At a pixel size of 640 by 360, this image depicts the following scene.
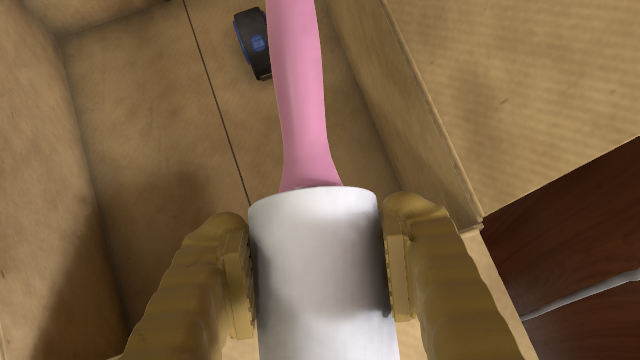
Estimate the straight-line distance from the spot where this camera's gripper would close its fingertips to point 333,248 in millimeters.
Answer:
32

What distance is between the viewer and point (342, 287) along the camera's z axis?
198 millimetres

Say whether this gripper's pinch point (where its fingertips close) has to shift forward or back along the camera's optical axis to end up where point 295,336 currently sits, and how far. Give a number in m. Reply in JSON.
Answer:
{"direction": "back", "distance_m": 0.037}

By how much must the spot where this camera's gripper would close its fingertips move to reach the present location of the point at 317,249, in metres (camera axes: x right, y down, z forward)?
(0.000, -0.006, -0.031)

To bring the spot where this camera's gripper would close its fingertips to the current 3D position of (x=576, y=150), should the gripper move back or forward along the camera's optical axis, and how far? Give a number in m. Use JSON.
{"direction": "forward", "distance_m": 0.106}

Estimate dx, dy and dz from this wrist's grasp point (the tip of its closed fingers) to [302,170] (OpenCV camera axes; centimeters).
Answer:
(-0.6, -3.4, -0.9)

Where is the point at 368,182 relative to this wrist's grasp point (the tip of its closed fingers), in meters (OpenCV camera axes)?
(0.055, -0.027, 0.412)

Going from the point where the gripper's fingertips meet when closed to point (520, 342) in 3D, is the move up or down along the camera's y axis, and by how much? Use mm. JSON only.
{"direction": "down", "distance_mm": 73}

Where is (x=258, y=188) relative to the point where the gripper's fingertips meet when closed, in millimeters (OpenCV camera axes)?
(-69, -20, 419)

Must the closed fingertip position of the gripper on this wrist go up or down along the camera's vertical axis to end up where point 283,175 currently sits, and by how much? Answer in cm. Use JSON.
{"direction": "up", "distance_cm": 3.2}

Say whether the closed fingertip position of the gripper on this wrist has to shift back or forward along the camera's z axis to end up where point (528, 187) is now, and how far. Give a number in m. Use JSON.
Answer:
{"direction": "forward", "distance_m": 0.131}

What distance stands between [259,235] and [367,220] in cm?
4.0

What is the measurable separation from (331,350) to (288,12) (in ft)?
0.45

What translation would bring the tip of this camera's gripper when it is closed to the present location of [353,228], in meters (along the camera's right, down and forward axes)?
(0.013, -0.013, -0.025)

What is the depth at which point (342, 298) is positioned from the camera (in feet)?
0.64

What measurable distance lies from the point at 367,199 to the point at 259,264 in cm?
4.7

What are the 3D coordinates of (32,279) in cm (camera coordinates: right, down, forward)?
(-22.9, 7.9, 45.7)

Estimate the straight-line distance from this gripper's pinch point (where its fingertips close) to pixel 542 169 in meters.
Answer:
0.19

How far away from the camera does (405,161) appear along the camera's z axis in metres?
0.57

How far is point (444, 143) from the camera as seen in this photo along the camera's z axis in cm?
41.1
